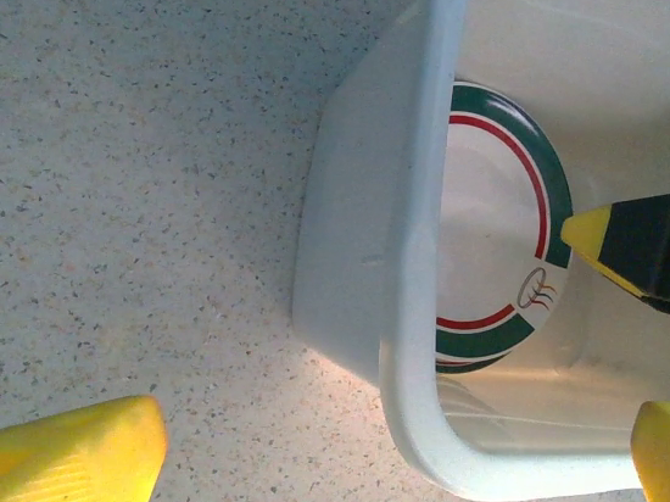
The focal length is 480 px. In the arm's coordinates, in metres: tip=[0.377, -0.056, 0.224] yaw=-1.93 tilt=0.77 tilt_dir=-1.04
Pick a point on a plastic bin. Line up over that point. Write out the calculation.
Plastic bin: pixel (615, 51)
Going straight down, the gripper lands at: (211, 340)
Error right in the image ≈ 0.193 m
Error up in the image ≈ 0.166 m
Image right, in the arm's axes = (cos(yaw), sin(yaw)) = (cos(-1.93), sin(-1.93)) = (-0.352, -0.936)
Image up, in the arm's axes = (-sin(yaw), cos(yaw)) = (0.936, -0.352)
Move = error right × image right + error up × image up = 0.193 × (-0.352, -0.936) + 0.166 × (0.936, -0.352) = (0.087, -0.239) m
Target = tip + move = (0.377, -0.056) + (0.087, -0.239) = (0.464, -0.295) m
Distance to move = √(0.087² + (-0.239)²) = 0.254 m
Lined up to begin with (within 0.02 m)? 0.254 ≥ 0.02, so no
